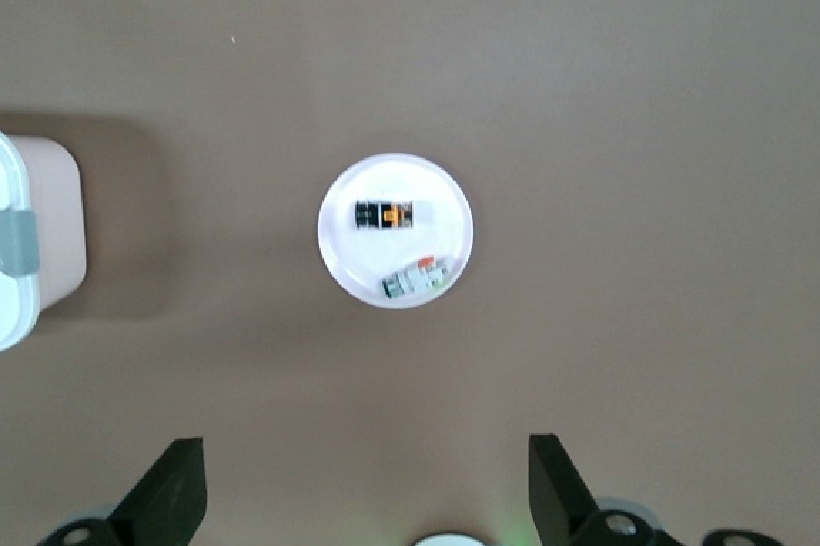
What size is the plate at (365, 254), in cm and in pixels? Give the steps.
Actual size ≈ 18.4 cm
Opposite edges: (395, 154), (395, 308)
Apparent size = 308 − 154 = 154 px
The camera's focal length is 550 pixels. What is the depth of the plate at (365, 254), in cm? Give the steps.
Distance = focal length × actual size / apparent size = 550 × 18.4 / 154 = 65.7 cm
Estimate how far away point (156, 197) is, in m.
0.677
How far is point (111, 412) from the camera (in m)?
0.735
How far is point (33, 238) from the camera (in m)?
0.541
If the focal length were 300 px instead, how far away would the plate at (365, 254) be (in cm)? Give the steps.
Distance = focal length × actual size / apparent size = 300 × 18.4 / 154 = 35.8 cm
